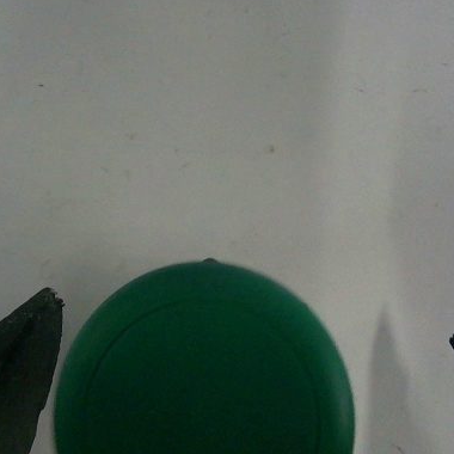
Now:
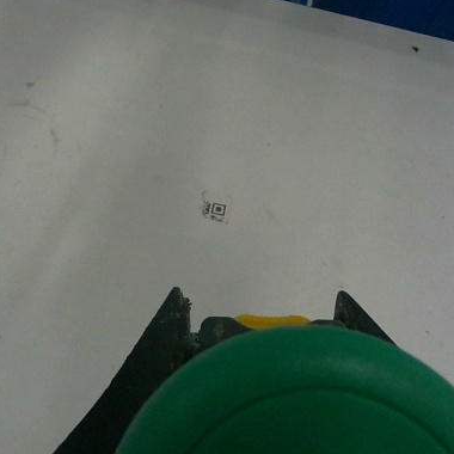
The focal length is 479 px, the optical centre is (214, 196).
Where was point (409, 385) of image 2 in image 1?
on the gripper
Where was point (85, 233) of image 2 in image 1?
out of view
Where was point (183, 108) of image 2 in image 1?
[86, 79]
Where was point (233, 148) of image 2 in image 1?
[195, 170]
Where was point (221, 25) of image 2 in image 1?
out of view
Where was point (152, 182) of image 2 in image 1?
[32, 281]
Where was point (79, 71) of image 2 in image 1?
out of view
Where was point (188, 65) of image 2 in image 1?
out of view
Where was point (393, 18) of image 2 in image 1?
out of view
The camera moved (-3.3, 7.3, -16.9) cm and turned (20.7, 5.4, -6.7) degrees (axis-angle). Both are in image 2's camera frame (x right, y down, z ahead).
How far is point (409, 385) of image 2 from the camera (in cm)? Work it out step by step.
In image 1: it moves with the camera, so can't triangulate
Depth by eye ~ 6.1 cm
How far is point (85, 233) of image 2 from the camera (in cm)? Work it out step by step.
In image 1: out of view, so can't triangulate
Depth by eye ~ 26.0 cm
